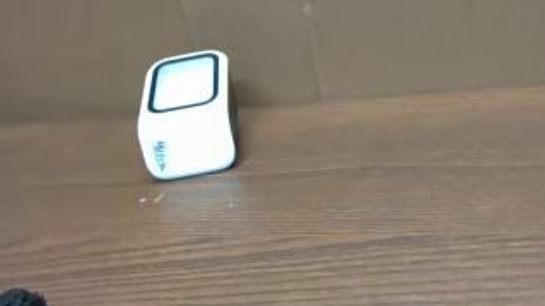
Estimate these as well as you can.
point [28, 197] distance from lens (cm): 59.3
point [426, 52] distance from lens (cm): 58.2
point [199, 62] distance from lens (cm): 58.7
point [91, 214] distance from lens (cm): 53.4
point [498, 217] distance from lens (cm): 39.6
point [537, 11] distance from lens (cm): 52.6
